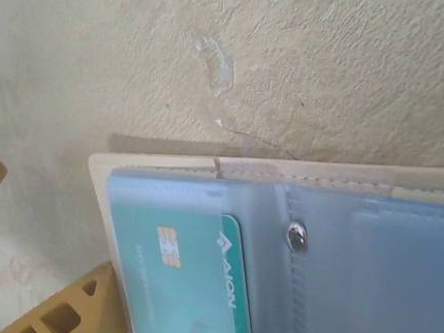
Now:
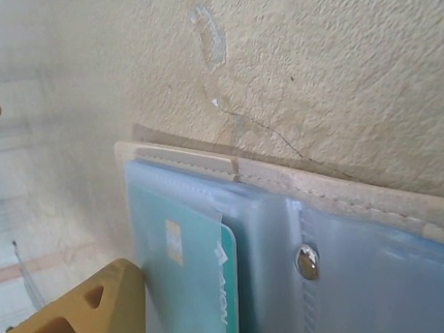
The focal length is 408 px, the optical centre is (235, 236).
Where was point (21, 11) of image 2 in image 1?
out of view
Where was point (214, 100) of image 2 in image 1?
[218, 120]
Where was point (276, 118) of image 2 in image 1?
[284, 137]
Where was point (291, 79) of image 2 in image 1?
[301, 104]
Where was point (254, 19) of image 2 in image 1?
[265, 51]
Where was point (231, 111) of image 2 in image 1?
[237, 130]
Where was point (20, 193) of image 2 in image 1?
out of view
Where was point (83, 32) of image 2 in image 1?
[63, 50]
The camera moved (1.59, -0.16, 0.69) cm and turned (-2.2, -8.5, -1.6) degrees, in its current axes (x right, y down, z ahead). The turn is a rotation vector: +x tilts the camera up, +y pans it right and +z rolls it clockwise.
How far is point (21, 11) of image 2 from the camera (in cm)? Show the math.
Match in image 1: out of view, so can't triangulate
Depth by eye ≈ 20.6 cm
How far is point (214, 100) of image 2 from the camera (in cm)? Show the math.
Match in image 1: (218, 120)
Lens distortion: small
Corrected for the turn = (218, 120) rotated by (2.2, 8.5, 1.6) degrees = (282, 103)
Shift in x = 282 − 214 = 68 px
Pixels from centre = 282 − 235 = 47 px
Depth = (focal length × move right − pixels from centre × move ahead) ÷ shift = (408 × 1.59 − 47 × 0.69) ÷ 68 = (648.72 − 32.43) ÷ 68 = 616.29 ÷ 68 = 9.1 cm
